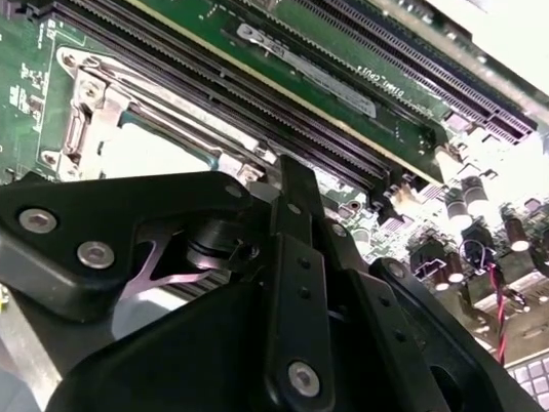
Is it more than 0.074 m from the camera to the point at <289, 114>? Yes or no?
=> Yes.
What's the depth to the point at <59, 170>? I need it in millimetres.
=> 188 mm.
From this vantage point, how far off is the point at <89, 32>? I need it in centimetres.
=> 13.7 cm.
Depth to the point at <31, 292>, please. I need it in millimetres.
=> 70 mm.
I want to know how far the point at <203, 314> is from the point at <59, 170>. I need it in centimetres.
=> 14.7 cm.
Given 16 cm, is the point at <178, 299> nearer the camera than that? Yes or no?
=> No.
